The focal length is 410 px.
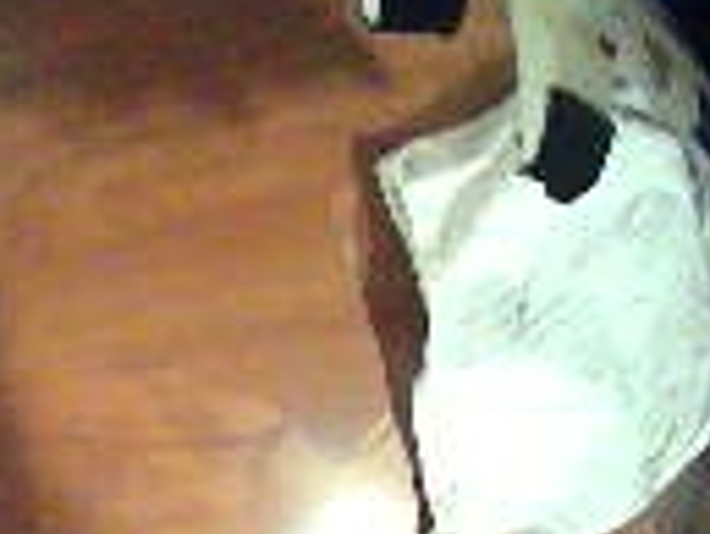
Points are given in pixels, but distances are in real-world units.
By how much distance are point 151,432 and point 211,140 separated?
120 millimetres

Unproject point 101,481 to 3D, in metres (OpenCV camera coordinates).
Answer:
(-0.099, 0.089, 0.137)

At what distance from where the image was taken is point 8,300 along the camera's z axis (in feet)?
0.430

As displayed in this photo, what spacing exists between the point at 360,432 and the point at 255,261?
81 mm

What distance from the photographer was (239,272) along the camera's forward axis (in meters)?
0.164

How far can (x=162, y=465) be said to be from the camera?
14.8 cm

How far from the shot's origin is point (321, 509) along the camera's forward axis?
171mm

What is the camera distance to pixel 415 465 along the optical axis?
186mm

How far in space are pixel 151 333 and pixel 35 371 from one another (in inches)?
2.12

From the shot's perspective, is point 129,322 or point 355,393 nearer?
point 129,322

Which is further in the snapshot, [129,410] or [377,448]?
[377,448]

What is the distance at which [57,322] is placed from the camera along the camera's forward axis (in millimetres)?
138

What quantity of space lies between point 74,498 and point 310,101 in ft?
0.652

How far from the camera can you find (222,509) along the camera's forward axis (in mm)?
155

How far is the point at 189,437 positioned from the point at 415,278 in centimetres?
11.3

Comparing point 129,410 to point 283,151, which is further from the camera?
point 283,151

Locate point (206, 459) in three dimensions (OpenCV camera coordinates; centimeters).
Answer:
(-5.5, 7.8, 15.4)

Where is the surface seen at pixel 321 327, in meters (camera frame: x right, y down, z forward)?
(-0.013, 0.023, 0.173)

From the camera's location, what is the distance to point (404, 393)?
0.605 ft

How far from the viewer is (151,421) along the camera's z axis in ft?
0.484

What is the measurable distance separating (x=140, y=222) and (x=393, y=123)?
111 millimetres
